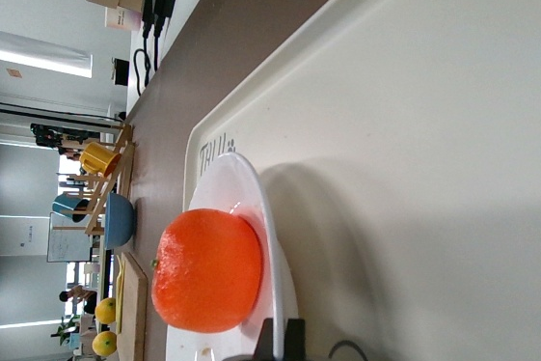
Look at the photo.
[request] Which has the larger distance to the camera, the plate seen at <228, 187> or the cutting board seen at <131, 289>?
[reply] The cutting board
[request] Check whether the width of the orange seen at <206, 281> is under 120 mm. Yes or no?
[reply] Yes
[request] Can you tell me whether the orange seen at <206, 281> or the glossy blue bowl seen at <119, 208> is closer to the camera?
[reply] The orange
[request] How far does the cutting board seen at <131, 289> sit from the orange seen at <206, 281>?
[reply] 630 mm
